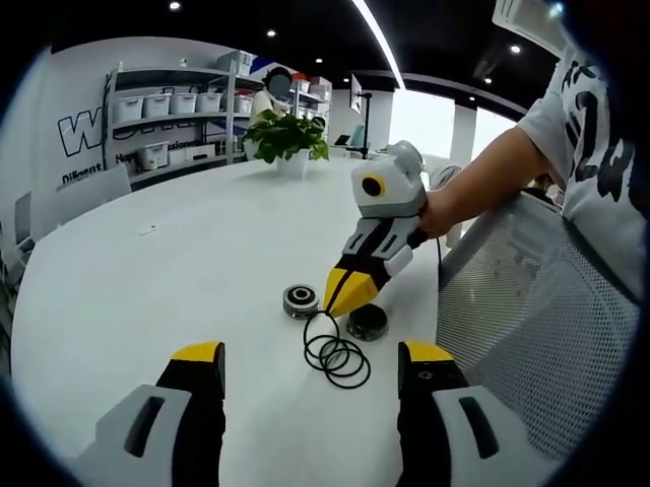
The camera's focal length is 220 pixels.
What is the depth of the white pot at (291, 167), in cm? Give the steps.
Real size: about 12.4 cm
Opposite edges: (277, 163), (306, 163)
Size in pixels = 306 - 277 = 29 px
Distance = focal length * real size / size in pixels = 220 * 12.4 / 29 = 94.1 cm
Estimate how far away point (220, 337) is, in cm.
19.6
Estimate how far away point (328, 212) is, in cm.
52.9
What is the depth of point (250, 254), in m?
0.34
